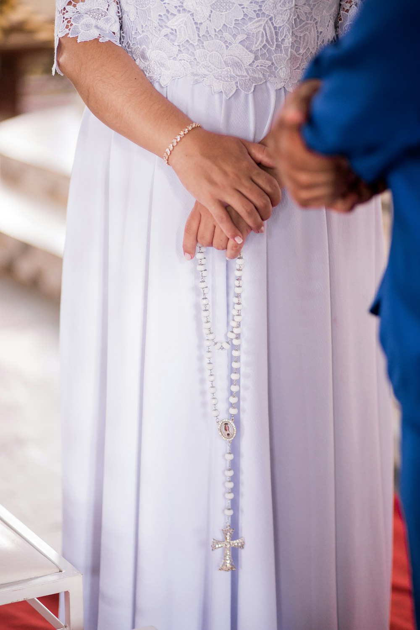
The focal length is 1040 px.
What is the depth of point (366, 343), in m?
1.405
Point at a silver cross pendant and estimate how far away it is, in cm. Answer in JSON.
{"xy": [227, 549], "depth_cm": 129.5}
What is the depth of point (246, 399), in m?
1.286
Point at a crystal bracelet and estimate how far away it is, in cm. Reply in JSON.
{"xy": [177, 140], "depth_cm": 123.9}
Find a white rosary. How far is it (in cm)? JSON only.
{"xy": [229, 422], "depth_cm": 128.6}
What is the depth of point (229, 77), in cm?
126.7
